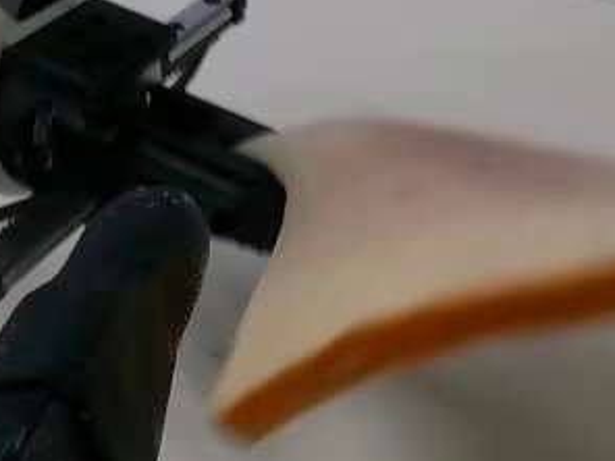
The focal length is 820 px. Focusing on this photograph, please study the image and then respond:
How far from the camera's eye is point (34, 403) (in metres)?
0.068

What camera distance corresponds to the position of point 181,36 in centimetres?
26.8

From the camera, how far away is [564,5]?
433 millimetres

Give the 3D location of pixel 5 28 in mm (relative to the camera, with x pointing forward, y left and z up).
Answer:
(243, 86, 58)

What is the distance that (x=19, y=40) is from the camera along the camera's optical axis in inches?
9.79

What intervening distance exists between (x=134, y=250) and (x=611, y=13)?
38.5 centimetres

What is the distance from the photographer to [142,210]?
3.90 inches

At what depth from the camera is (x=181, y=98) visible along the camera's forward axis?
261 mm

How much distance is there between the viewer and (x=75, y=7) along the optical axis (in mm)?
263

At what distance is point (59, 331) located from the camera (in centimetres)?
7.5

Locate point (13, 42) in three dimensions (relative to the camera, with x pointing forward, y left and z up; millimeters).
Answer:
(248, 85, 55)

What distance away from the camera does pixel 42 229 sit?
0.247 meters

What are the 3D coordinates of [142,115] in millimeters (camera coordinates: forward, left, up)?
(255, 49, 35)
